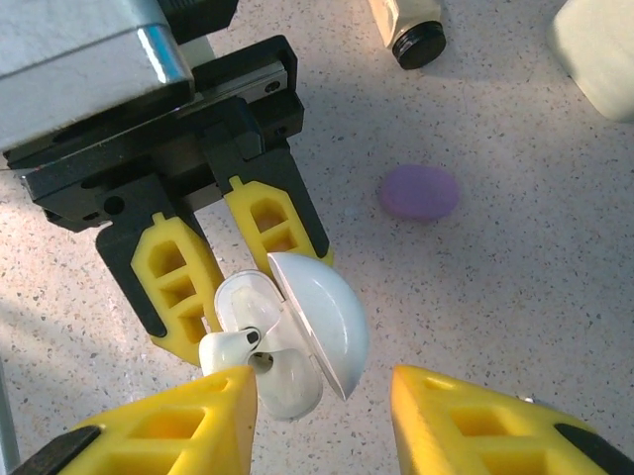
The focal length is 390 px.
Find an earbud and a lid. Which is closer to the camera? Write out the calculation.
Earbud: pixel (223, 350), depth ≈ 11.0 cm
Lid: pixel (421, 44), depth ≈ 30.9 cm
Depths: 11.0 < 30.9
Closer to the camera: earbud
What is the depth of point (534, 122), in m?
0.341
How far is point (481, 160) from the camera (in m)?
0.332
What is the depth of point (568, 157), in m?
0.337
